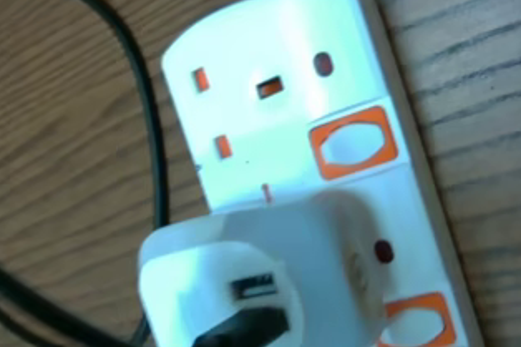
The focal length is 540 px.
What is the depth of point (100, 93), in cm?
23.2
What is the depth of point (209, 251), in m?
0.142
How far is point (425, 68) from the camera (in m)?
0.159
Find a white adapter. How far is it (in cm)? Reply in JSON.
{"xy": [279, 258], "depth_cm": 13.2}
